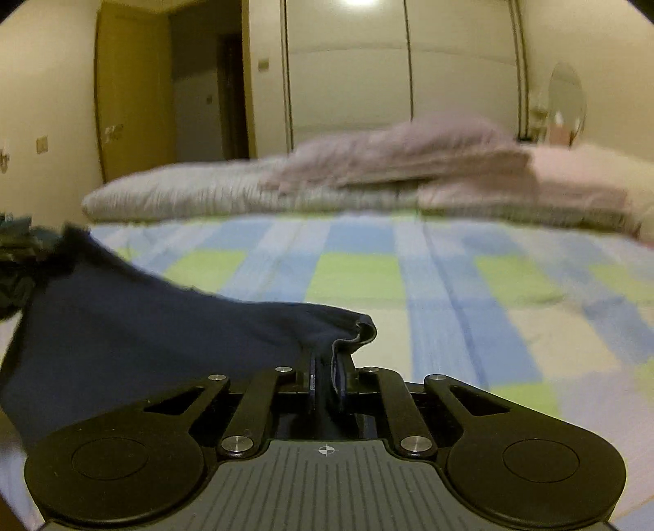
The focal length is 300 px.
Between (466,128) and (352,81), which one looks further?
(352,81)

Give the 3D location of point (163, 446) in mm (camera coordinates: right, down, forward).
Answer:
(-35, 34, 50)

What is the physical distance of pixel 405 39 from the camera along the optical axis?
5.438ft

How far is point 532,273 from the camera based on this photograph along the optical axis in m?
0.46

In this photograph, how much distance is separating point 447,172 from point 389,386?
0.76 metres

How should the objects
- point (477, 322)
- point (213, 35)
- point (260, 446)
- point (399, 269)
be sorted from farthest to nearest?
point (213, 35) → point (399, 269) → point (477, 322) → point (260, 446)

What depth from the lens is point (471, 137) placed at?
66.7 cm

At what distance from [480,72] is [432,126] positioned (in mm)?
1744

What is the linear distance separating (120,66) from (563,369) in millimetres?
2844

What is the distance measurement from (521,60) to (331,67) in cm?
154.4

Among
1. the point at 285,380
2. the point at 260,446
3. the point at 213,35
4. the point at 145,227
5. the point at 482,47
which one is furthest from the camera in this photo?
the point at 213,35

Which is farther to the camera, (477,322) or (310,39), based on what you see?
(310,39)

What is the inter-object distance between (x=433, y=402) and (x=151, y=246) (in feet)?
2.57

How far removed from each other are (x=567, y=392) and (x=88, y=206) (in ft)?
4.33

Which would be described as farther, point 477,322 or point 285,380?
point 477,322

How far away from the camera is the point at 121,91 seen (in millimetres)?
1556

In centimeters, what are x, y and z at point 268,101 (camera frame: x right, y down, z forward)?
(-48.1, -140.9, 201.9)

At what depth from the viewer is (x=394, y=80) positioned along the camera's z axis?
6.037 ft

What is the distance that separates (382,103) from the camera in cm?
193.8

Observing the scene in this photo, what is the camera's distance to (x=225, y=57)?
2.31 meters

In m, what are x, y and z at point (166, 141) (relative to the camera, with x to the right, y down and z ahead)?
(-1.444, -1.255, 2.186)

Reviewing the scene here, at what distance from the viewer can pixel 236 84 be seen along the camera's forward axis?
2469 millimetres

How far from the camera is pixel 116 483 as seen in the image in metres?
0.04
